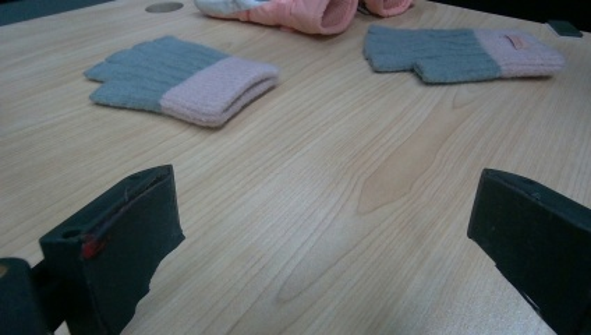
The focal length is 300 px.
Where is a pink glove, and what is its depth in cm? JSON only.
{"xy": [314, 17], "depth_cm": 29.5}
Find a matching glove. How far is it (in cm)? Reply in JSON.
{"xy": [170, 77], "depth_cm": 24.1}
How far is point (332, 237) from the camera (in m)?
0.143
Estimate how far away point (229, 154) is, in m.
0.188
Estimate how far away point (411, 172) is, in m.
0.175
